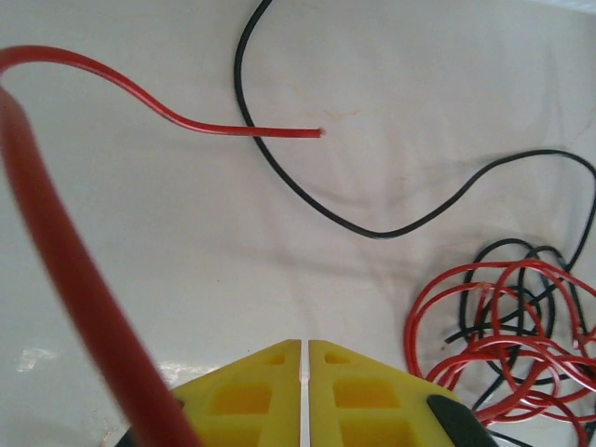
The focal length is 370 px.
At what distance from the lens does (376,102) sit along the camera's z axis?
0.179 metres

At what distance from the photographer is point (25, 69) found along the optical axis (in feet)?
0.433

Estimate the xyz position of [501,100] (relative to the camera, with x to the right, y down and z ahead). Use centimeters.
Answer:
(11.4, -6.9, 20.5)

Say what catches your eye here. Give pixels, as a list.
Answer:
- red cable (65, 270)
- black cable (372, 233)

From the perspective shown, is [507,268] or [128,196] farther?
[507,268]

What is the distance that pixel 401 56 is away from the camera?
181 mm

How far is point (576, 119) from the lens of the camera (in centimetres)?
22.6

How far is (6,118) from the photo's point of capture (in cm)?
13.0

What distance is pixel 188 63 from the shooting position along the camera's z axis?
0.150 metres

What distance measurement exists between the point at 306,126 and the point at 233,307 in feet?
0.295

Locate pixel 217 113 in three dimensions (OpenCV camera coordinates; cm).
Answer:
(-3.4, -4.7, 15.5)

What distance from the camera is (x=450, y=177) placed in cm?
19.9

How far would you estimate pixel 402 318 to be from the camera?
0.653 ft

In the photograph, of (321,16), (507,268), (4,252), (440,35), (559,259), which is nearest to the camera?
(4,252)

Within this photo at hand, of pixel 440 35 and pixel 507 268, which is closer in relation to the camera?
pixel 440 35

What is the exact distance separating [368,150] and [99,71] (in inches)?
4.74

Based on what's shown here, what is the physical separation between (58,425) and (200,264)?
0.283 ft
